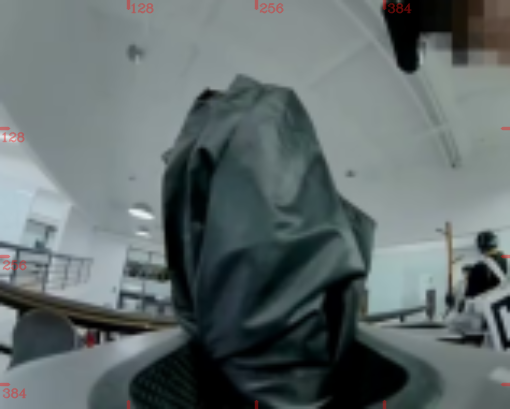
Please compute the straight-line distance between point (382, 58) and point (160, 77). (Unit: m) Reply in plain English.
The actual distance between point (382, 58) and point (160, 77) is close to 3.00 m.
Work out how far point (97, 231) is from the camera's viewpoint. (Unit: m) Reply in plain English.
From the viewpoint of this photo, point (97, 231) is 5.69 m away.
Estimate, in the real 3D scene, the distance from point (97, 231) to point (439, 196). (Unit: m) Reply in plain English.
Taking depth into account, point (97, 231) and point (439, 196) are 9.42 m apart.
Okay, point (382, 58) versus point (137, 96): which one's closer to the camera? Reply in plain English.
In the comparison between point (382, 58) and point (137, 96), the closer to the camera is point (382, 58).
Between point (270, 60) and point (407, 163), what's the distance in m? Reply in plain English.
Measured point to point, point (270, 60) and point (407, 163) are 3.24 m apart.
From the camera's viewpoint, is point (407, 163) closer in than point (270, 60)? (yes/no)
no
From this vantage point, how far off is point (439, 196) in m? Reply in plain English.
Along the camera's viewing axis, point (439, 196) is 3.12 m out.
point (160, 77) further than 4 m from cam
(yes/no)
no
